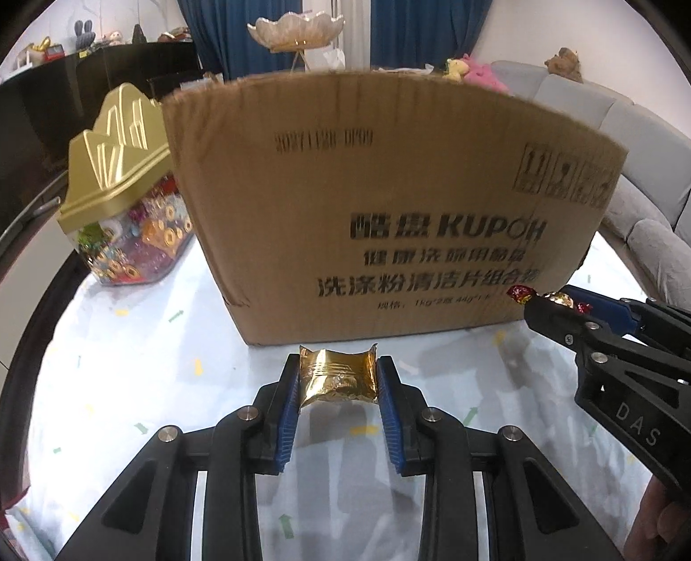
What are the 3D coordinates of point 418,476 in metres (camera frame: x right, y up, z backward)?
(0.039, -0.102, -0.112)

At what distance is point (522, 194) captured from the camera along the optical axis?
97 mm

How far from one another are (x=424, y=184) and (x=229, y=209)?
0.075m

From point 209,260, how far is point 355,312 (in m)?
0.081

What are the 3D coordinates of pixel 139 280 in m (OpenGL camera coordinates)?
(-0.198, 0.003, -0.209)

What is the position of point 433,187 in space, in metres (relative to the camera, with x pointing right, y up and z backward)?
(0.033, 0.035, -0.096)

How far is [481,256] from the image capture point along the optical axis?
0.123 meters

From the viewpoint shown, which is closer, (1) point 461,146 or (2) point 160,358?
(1) point 461,146

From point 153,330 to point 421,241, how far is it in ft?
0.671

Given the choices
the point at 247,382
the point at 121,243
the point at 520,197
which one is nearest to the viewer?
the point at 520,197

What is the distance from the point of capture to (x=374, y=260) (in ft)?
0.398

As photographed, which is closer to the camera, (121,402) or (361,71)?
(361,71)

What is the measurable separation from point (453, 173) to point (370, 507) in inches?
6.15

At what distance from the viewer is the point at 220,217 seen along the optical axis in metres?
0.099

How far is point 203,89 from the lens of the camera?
0.064m

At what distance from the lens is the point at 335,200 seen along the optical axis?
0.099 m

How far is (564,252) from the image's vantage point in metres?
0.122

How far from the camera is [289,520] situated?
95 mm

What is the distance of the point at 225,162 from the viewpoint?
0.272 feet

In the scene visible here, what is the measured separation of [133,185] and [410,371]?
0.805ft

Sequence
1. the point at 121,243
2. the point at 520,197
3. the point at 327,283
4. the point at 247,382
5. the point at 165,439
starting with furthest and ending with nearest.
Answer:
the point at 121,243 > the point at 247,382 > the point at 327,283 > the point at 520,197 > the point at 165,439

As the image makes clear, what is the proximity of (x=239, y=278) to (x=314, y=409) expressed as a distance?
8.3cm

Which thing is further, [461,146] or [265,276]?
[265,276]
